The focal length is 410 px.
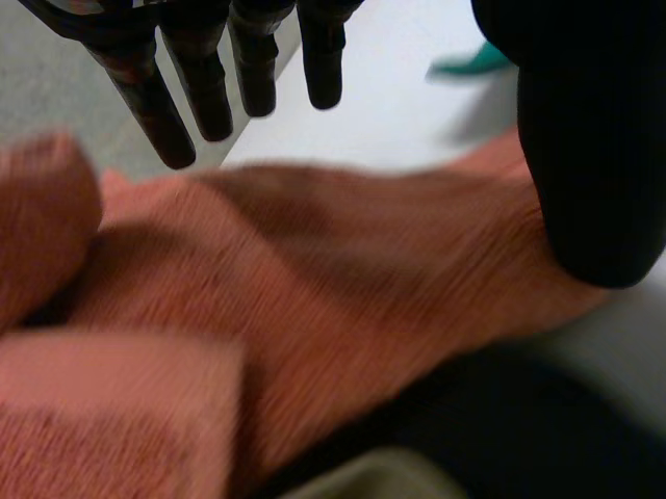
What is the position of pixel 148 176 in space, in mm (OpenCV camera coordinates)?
(-244, -101, 534)

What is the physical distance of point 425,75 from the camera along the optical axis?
28.1cm

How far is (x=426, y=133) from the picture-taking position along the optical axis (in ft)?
0.82

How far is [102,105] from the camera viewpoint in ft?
1.58

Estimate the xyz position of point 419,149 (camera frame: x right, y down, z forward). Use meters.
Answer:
(0.052, -0.063, 0.248)

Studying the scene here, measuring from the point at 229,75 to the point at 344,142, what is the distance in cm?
28.8

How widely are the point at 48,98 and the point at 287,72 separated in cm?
27.9

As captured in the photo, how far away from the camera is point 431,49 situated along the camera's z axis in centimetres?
29.1

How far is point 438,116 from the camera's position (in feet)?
0.82

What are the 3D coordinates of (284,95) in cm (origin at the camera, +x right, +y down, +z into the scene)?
(-6.0, -19.2, 49.4)

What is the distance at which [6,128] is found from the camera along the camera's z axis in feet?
1.49

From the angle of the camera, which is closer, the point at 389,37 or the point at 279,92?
the point at 389,37

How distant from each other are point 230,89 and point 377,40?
242 mm

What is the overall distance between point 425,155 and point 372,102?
10.2 centimetres

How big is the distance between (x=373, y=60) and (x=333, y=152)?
96mm

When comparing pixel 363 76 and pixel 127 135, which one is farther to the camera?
pixel 127 135

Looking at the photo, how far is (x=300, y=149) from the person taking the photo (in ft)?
1.26

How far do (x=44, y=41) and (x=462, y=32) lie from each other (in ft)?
1.44

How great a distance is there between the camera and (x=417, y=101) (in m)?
0.27

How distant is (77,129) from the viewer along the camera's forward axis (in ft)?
1.58
